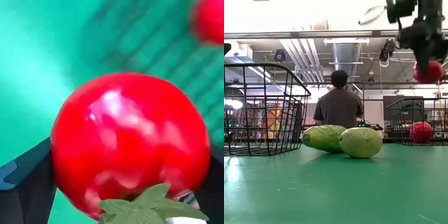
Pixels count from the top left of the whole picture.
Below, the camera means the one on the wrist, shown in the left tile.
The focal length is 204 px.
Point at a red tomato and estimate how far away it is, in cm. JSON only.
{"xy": [130, 140], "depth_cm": 7.1}
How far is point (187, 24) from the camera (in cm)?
27.1
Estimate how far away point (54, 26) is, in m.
0.254
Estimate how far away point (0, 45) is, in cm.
25.4
